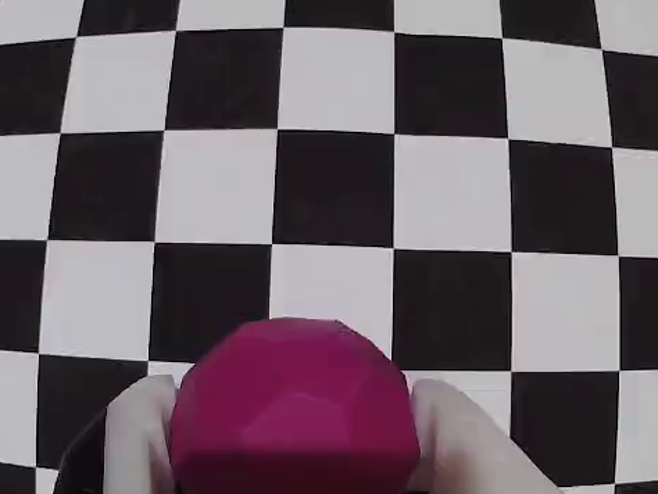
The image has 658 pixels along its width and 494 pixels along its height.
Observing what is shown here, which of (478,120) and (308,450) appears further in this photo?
(478,120)

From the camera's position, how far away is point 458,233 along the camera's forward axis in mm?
129

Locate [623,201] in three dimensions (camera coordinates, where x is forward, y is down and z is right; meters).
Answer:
(0.131, -0.009, 0.054)

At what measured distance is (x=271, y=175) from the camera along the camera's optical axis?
0.427 feet

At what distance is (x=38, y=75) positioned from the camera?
0.13m

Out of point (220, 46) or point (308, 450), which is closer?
point (308, 450)

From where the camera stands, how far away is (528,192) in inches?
5.14

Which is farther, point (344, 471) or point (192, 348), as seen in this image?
point (192, 348)

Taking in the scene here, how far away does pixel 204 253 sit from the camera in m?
0.13

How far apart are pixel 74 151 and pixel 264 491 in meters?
0.07

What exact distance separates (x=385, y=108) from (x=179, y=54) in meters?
0.04

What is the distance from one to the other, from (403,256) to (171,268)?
0.04 meters

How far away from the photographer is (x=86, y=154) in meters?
0.13

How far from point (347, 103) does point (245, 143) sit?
0.064ft

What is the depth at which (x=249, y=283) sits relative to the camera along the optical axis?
0.416ft

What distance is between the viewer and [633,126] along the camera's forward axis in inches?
5.25

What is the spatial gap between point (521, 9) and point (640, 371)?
72mm

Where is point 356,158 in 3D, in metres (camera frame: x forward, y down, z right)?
(0.131, -0.015, 0.005)

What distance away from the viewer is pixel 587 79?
13.5cm

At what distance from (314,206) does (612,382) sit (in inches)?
2.39

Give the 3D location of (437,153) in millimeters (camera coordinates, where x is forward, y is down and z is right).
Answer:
(131, -16, 19)
